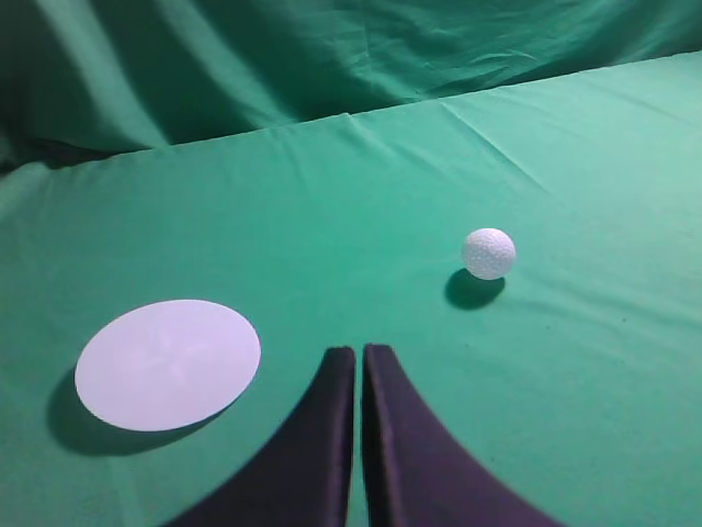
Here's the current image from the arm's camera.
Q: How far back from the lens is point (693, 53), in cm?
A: 82.4
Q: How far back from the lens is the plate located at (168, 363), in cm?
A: 36.1
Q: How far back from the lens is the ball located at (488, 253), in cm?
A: 39.4
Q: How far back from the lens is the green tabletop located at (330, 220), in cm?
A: 51.3
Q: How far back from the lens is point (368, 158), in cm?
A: 61.7
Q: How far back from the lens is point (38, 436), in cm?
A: 32.8
